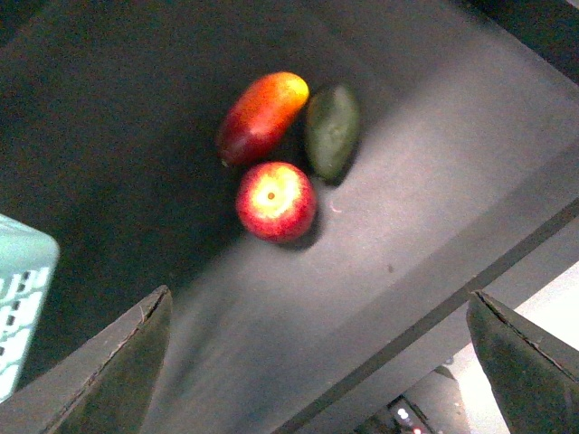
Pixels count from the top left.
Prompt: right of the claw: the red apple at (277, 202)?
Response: Nope

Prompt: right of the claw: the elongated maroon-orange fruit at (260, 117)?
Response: Nope

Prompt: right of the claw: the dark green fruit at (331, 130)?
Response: Yep

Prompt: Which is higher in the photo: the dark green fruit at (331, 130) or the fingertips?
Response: The dark green fruit at (331, 130) is higher in the photo.

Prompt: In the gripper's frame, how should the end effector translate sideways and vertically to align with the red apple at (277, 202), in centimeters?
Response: Go 2.0 cm left and 7.9 cm down.

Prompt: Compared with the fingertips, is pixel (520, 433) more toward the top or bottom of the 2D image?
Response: Pixel (520, 433) is closer to the bottom edge than the fingertips.

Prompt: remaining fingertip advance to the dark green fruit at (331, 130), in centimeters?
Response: Around 27.7 cm to go.

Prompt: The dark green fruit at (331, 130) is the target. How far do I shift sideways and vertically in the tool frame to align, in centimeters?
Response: Shift 3.2 cm right and 3.1 cm down.

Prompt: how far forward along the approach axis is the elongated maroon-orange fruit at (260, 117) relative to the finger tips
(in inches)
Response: Close to 11.8 in.

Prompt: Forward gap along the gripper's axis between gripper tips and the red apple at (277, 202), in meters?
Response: Still 0.216 m.

